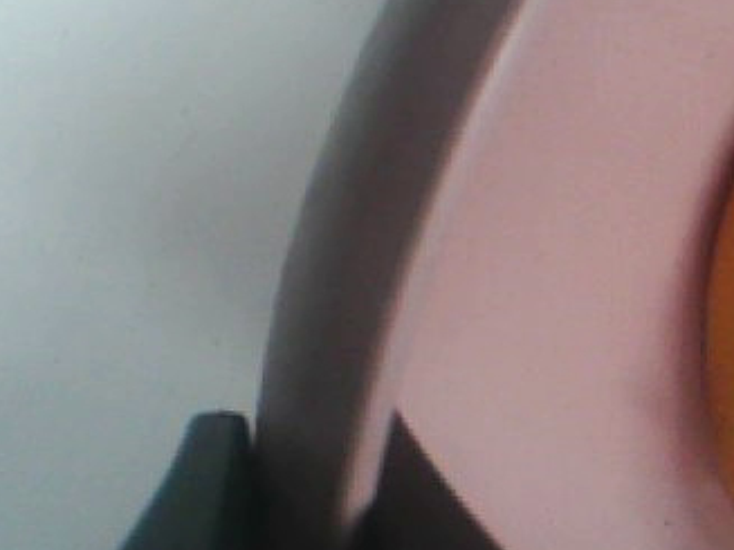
Which sits closer to the camera, the spot at pixel x=530, y=259 or the spot at pixel x=490, y=1, in this frame? Answer: The spot at pixel x=490, y=1
